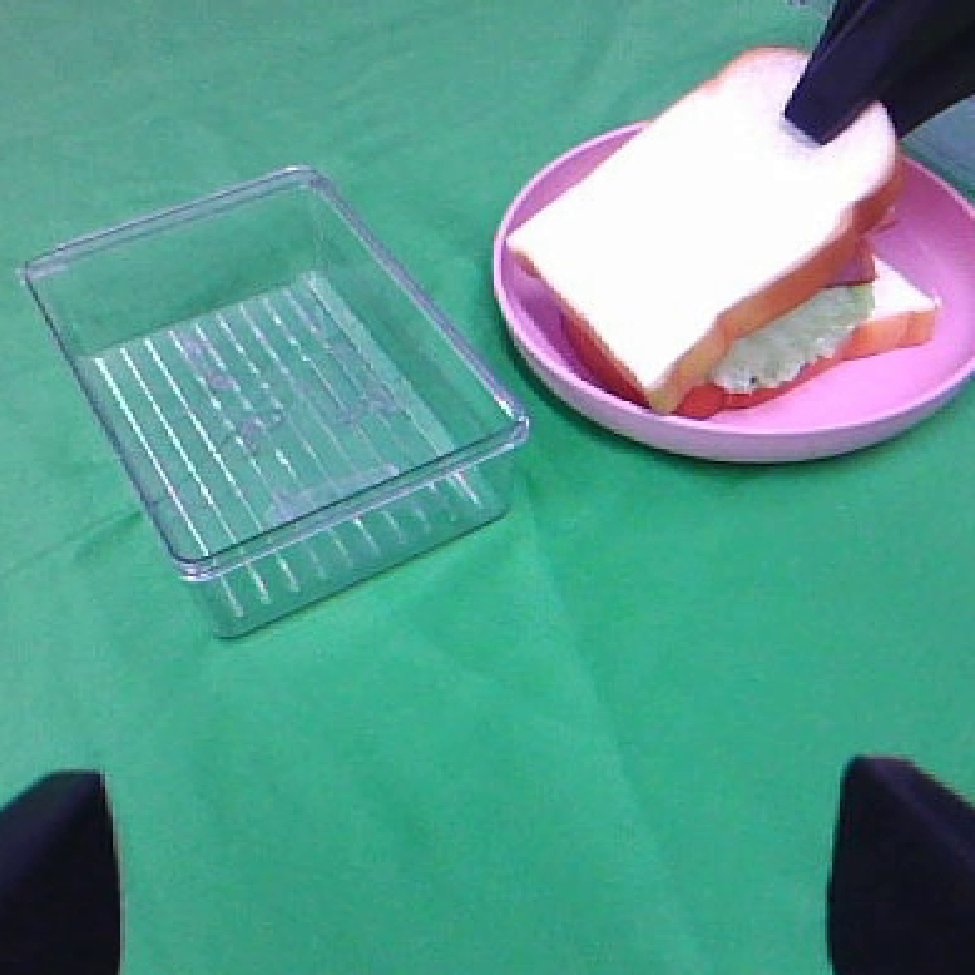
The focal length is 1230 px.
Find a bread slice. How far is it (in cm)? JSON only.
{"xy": [720, 216], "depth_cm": 47.2}
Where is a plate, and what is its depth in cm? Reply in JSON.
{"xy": [860, 404], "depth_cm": 49.4}
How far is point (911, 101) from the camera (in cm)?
46.2
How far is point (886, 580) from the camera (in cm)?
44.5
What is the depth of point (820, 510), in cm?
46.7
